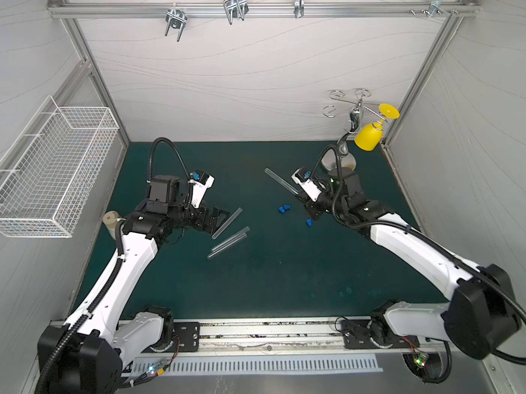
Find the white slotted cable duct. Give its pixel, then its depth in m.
(275, 364), 0.714 m
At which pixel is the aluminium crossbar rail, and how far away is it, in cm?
(403, 9), 83.0 cm
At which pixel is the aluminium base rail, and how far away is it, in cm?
(218, 337), 76.0 cm
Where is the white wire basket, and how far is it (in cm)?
(52, 168), 72.7 cm
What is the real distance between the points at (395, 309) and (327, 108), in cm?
62.8
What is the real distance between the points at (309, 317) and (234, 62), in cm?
84.3
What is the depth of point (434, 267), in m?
0.470
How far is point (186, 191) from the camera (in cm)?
65.8
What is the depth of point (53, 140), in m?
0.752
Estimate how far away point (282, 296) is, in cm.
82.2
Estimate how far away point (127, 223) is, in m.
0.545
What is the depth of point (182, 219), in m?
0.653
